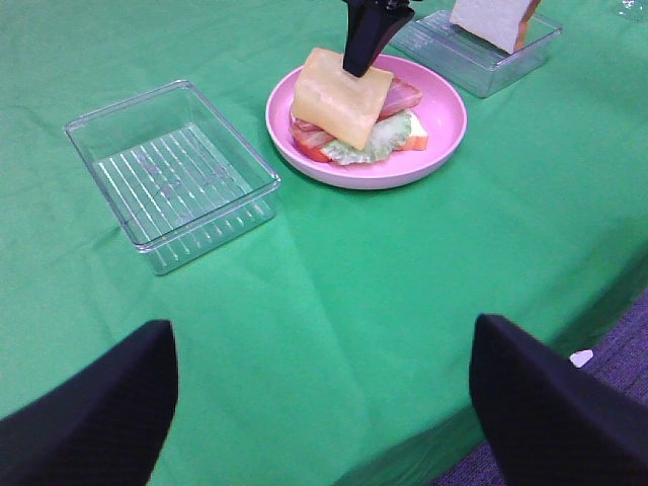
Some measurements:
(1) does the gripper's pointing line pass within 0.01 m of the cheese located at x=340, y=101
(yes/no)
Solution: No.
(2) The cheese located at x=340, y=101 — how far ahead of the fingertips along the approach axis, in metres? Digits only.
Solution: 0.384
